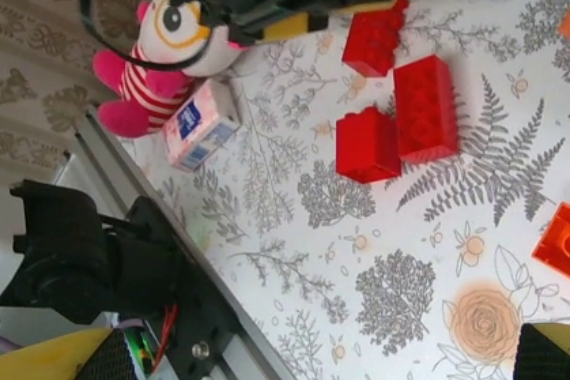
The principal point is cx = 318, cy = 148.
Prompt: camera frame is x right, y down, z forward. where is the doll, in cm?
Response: [-12.8, -8.8, 46.3]

